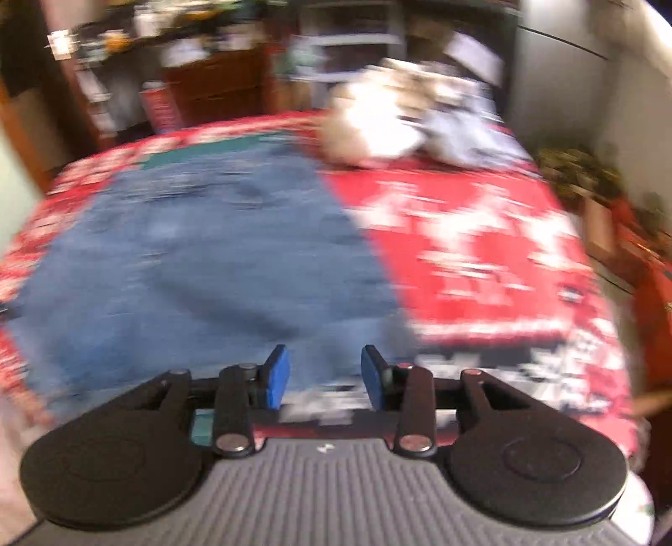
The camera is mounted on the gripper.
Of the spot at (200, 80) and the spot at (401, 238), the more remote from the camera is the spot at (200, 80).
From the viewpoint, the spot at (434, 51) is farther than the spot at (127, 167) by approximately 55.5 cm.
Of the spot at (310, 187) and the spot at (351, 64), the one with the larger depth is the spot at (351, 64).
